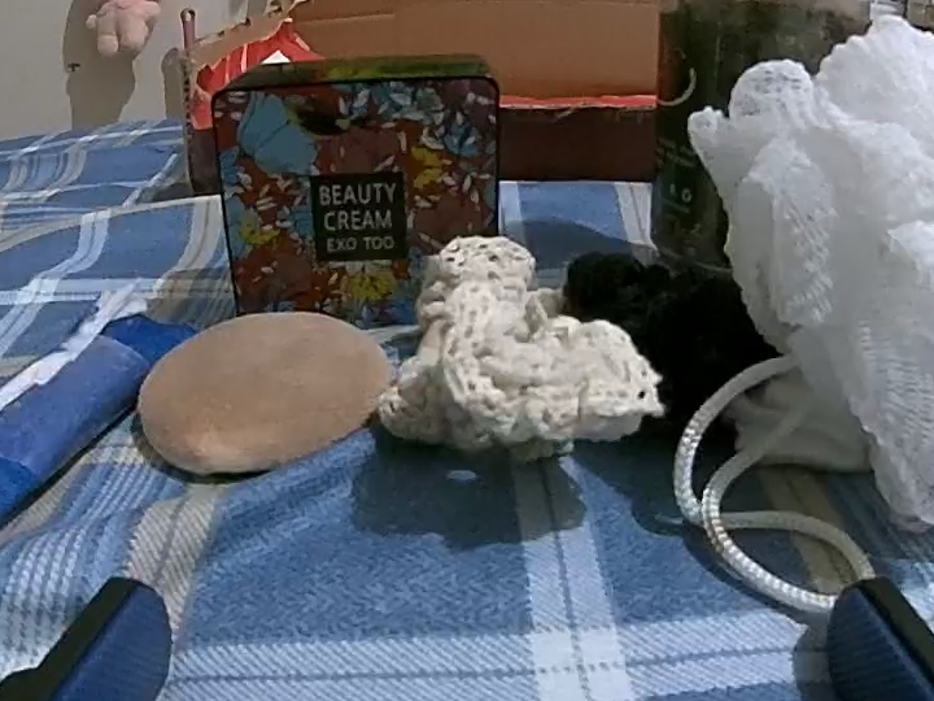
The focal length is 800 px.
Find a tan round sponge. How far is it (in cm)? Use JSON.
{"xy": [263, 390], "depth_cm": 15.7}
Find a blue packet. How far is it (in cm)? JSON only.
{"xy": [43, 422], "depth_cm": 14.1}
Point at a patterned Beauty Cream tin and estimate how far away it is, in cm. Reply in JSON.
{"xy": [354, 188], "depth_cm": 18.5}
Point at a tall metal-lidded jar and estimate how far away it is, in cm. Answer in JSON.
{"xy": [763, 20], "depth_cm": 17.1}
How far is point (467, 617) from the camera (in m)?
0.114
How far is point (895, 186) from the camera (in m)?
0.109
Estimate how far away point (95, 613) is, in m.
0.091
